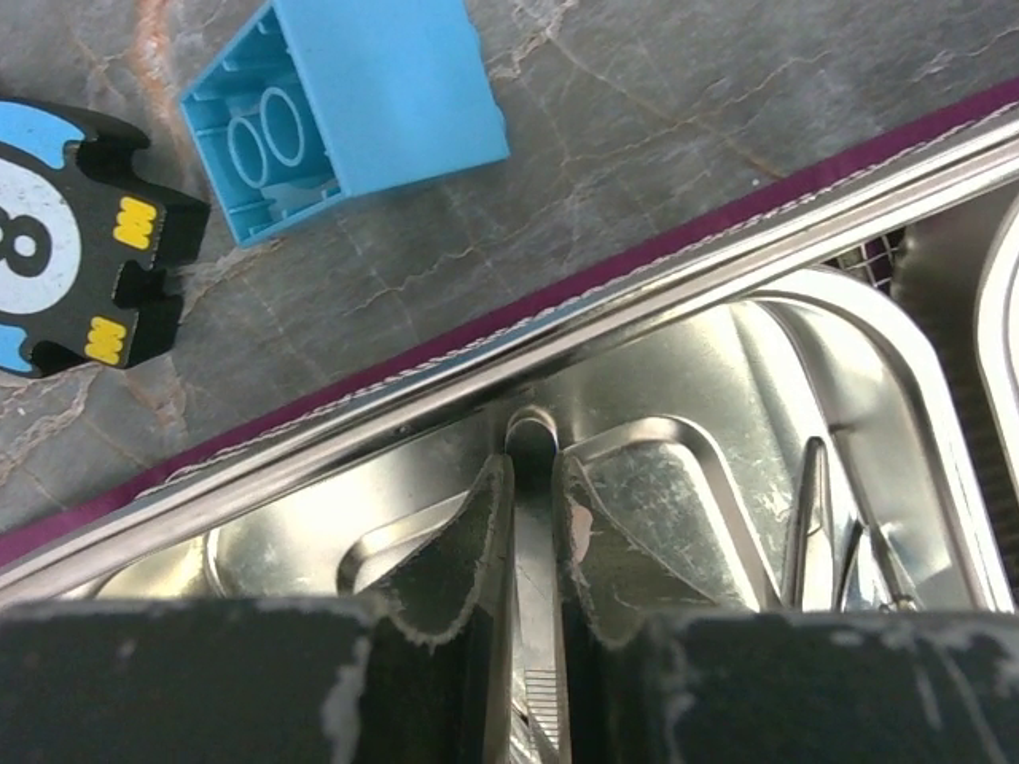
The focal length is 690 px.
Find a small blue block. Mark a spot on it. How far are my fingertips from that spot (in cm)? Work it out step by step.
Where the fingertips would meet: pixel (533, 470), depth ≈ 14.9 cm
Small blue block: pixel (341, 110), depth ≈ 10.9 cm
Forward = object depth - fingertip depth = 10.9 - 14.9 = -4.0 cm
Right of the fingertips ≈ -3.0 cm
Down from the fingertips ≈ -6.2 cm
Straight-line distance = √(forward² + right² + down²) = √((-4.0)² + (-3.0)² + (-6.2)²) = 8.0 cm
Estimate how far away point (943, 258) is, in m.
0.119
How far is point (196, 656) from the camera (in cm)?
3.2
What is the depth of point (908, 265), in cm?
13.8
